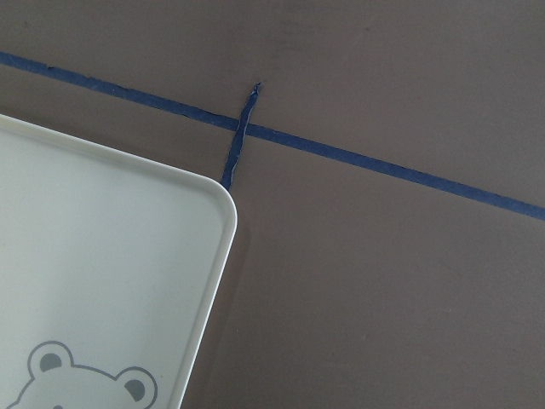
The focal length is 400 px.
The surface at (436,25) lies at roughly 33.7 cm from the camera.
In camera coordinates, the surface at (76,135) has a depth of 32.1 cm.
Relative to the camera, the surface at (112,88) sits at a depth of 32.5 cm.
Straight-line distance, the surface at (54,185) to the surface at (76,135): 4.4 cm.
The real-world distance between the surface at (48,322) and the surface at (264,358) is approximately 17.1 cm.
